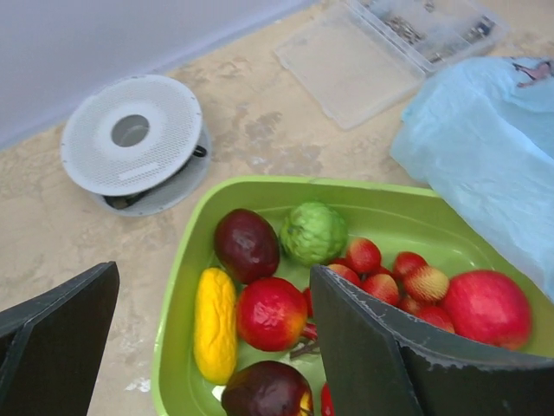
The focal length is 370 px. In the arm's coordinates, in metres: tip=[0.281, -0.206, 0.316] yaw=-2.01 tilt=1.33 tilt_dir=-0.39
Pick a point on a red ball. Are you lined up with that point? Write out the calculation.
Red ball: pixel (487, 308)
Where the gripper would land if lowered vertically: (266, 353)
Gap right in the picture ≈ 0.204 m
Gap up in the picture ≈ 0.031 m
Picture right, in the arm's axes = (cos(yaw), sin(yaw)) = (cos(-2.01), sin(-2.01)) = (-0.425, -0.905)
Picture up, in the arm's axes = (-sin(yaw), cos(yaw)) = (0.905, -0.425)
Move = gap right × picture right + gap up × picture up = 0.204 × (-0.425, -0.905) + 0.031 × (0.905, -0.425) = (-0.059, -0.198) m
Goal = tip + move = (0.281, -0.206) + (-0.059, -0.198) = (0.222, -0.404) m
Length of the move = √((-0.059)² + (-0.198)²) = 0.207 m
Lined up (within 0.02 m)? 0.207 ≥ 0.02, so no
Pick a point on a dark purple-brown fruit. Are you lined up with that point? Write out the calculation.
Dark purple-brown fruit: pixel (247, 244)
Where the gripper would land if lowered vertically: (266, 353)
Gap right in the picture ≈ -0.015 m
Gap up in the picture ≈ 0.107 m
Picture right, in the arm's axes = (cos(yaw), sin(yaw)) = (cos(-2.01), sin(-2.01)) = (-0.425, -0.905)
Picture up, in the arm's axes = (-sin(yaw), cos(yaw)) = (0.905, -0.425)
Move = gap right × picture right + gap up × picture up = -0.015 × (-0.425, -0.905) + 0.107 × (0.905, -0.425) = (0.103, -0.032) m
Goal = tip + move = (0.281, -0.206) + (0.103, -0.032) = (0.384, -0.238) m
Length of the move = √(0.103² + (-0.032)²) = 0.108 m
Lined up (within 0.02 m)? 0.108 ≥ 0.02, so no
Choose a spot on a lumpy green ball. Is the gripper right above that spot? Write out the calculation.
Lumpy green ball: pixel (312, 232)
Where the gripper would land if lowered vertically: (266, 353)
Gap right in the picture ≈ 0.056 m
Gap up in the picture ≈ 0.115 m
Picture right, in the arm's axes = (cos(yaw), sin(yaw)) = (cos(-2.01), sin(-2.01)) = (-0.425, -0.905)
Picture up, in the arm's axes = (-sin(yaw), cos(yaw)) = (0.905, -0.425)
Move = gap right × picture right + gap up × picture up = 0.056 × (-0.425, -0.905) + 0.115 × (0.905, -0.425) = (0.080, -0.100) m
Goal = tip + move = (0.281, -0.206) + (0.080, -0.100) = (0.361, -0.306) m
Length of the move = √(0.080² + (-0.100)²) = 0.128 m
Lined up (within 0.02 m)? 0.128 ≥ 0.02, so no
